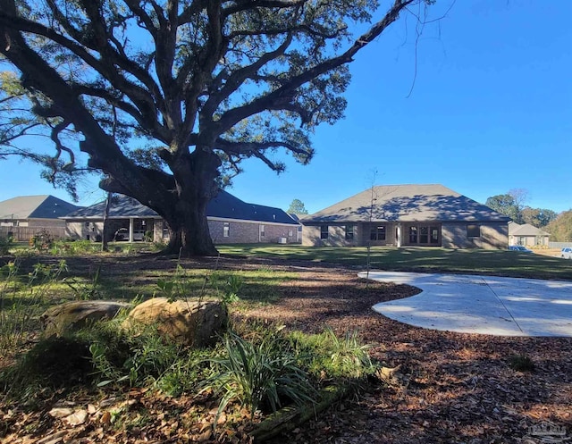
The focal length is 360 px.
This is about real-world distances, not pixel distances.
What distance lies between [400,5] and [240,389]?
34.2 ft

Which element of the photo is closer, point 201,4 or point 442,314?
point 442,314

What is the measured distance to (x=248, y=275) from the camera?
32.6ft

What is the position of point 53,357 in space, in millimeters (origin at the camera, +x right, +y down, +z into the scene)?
(-1794, 1047, 2770)

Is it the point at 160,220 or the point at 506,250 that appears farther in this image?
the point at 160,220

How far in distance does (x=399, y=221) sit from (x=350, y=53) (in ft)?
59.6

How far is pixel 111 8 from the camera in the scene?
12.3 metres

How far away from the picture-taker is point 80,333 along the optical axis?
10.0ft

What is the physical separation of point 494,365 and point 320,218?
92.3 ft

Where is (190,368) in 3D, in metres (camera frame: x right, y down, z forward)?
(-0.75, 1.16, 2.83)

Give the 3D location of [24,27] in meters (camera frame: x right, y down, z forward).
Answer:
(-7.34, -5.47, 10.09)

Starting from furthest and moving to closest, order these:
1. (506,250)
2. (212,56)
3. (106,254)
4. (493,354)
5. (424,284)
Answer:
(506,250) > (106,254) > (212,56) > (424,284) > (493,354)

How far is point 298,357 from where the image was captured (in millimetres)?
2844

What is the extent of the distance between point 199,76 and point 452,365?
35.8ft

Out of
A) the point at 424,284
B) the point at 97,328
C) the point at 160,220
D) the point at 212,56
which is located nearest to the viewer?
the point at 97,328

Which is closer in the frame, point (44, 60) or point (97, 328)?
point (97, 328)

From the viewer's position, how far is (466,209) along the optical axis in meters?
28.2

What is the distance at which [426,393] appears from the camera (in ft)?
9.43

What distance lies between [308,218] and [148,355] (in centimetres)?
2976

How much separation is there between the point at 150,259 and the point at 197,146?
5204 mm

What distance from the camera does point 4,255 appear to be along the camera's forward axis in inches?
548

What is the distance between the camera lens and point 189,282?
314 inches

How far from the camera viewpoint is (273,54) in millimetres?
14477
